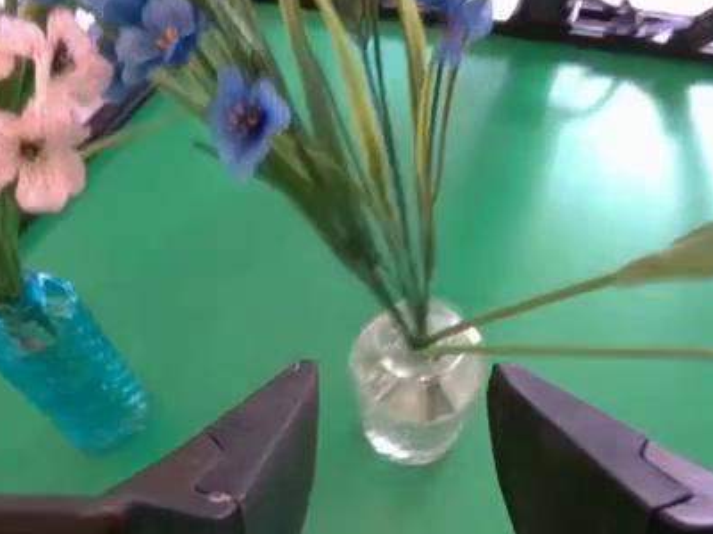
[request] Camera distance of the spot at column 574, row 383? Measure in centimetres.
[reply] 39.4 centimetres
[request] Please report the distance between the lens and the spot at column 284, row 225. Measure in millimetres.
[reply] 487 millimetres
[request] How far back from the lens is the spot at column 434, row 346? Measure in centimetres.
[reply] 29.4 centimetres
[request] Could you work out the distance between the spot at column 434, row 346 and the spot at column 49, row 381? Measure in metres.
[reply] 0.208 metres
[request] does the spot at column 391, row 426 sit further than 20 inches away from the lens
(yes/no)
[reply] No
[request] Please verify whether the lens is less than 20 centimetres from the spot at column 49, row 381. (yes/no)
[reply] No
